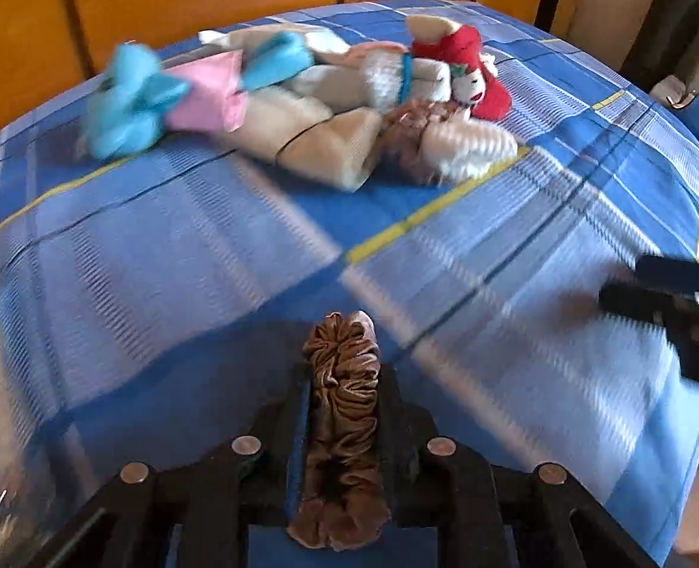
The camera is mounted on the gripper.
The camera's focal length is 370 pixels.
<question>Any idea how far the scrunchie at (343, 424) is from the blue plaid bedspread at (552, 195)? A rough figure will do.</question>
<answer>19 cm</answer>
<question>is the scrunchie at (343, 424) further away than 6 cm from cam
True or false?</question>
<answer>True</answer>
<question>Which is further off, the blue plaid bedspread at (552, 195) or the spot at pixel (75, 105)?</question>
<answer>The spot at pixel (75, 105)</answer>
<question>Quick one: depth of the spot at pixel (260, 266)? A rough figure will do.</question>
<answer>16 cm</answer>
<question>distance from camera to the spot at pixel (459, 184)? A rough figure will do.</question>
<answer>20 cm</answer>
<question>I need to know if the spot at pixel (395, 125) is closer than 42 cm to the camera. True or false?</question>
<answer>True</answer>
